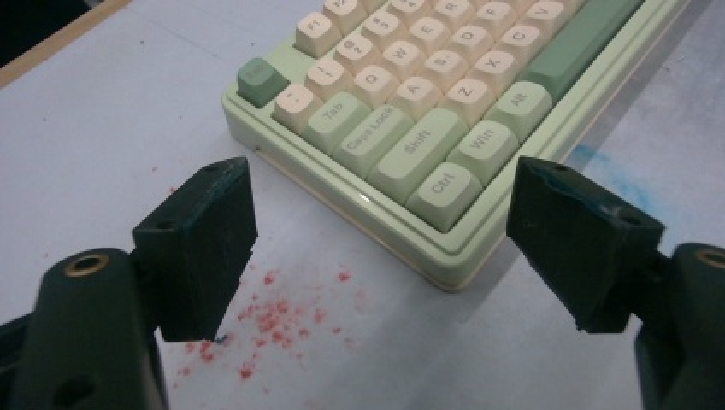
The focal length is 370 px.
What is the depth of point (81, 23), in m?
0.369
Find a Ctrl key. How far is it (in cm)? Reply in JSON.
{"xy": [448, 192], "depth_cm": 12.5}
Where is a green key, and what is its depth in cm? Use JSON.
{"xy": [262, 82], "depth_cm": 16.6}
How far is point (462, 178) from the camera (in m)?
0.126
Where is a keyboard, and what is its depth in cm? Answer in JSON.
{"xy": [395, 106], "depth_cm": 15.2}
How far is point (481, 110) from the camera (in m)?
0.143
